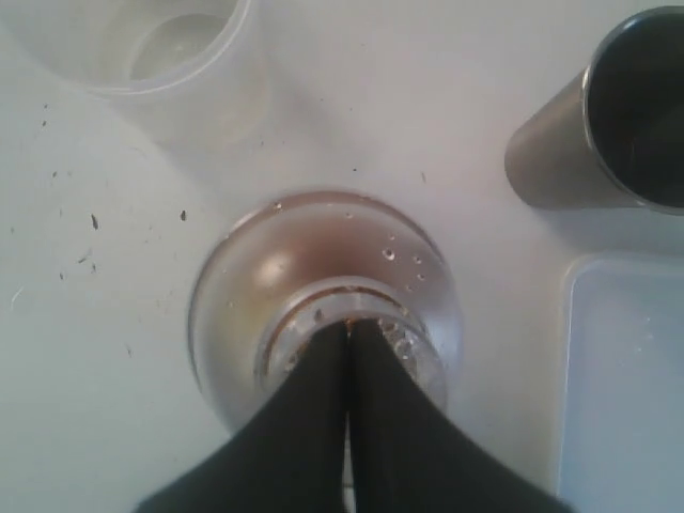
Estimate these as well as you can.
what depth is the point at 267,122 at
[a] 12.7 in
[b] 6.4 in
a
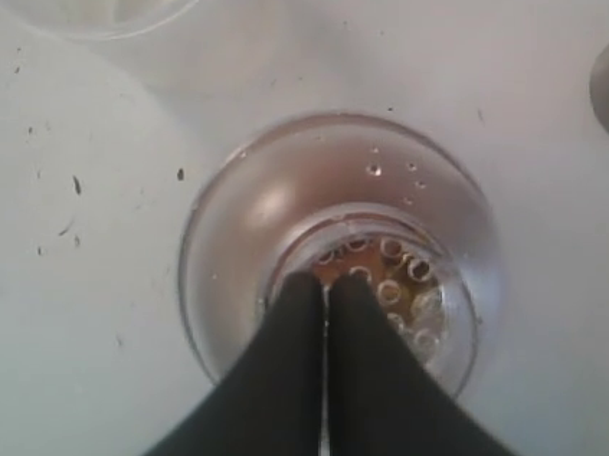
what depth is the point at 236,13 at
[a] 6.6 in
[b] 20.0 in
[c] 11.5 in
c
